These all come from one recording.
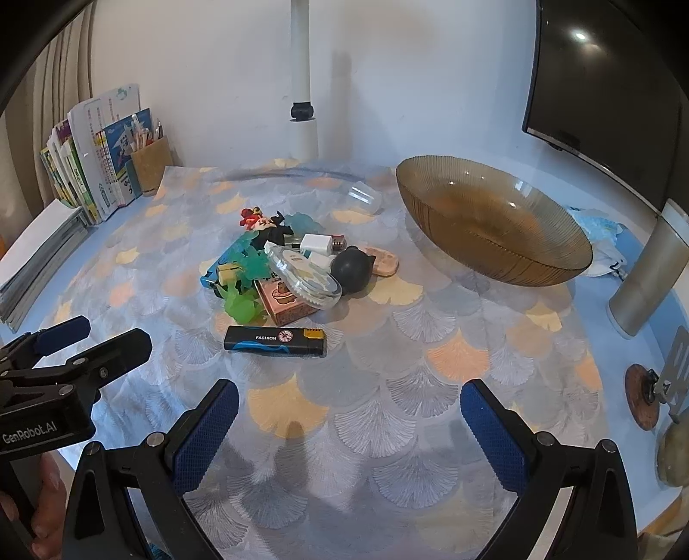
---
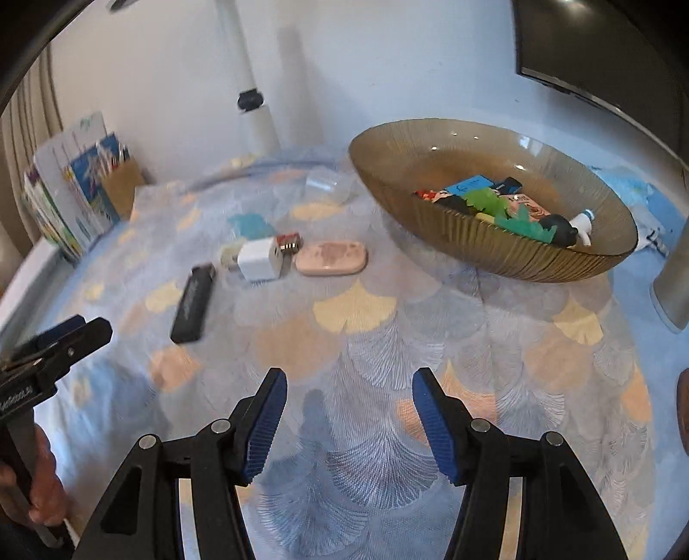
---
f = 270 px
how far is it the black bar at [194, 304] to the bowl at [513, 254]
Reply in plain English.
Taking depth into account, the black bar at [194, 304] and the bowl at [513, 254] are 22.2 centimetres apart.
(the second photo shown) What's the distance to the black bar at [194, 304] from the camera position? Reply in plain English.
The black bar at [194, 304] sits 18.9 centimetres from the camera.
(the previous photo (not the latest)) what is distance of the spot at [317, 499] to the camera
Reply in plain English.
The spot at [317, 499] lies at roughly 13.2 centimetres from the camera.
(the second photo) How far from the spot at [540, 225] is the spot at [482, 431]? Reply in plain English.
From the spot at [482, 431] to the spot at [540, 225] it is 16.4 centimetres.
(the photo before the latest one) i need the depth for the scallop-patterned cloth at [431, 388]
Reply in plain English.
The scallop-patterned cloth at [431, 388] has a depth from the camera of 18.5 centimetres.
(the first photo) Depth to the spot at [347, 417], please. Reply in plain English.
The scene depth at the spot at [347, 417] is 17.1 centimetres.
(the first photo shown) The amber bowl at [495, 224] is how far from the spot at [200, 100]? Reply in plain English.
The straight-line distance between the spot at [200, 100] and the amber bowl at [495, 224] is 61.8 centimetres.
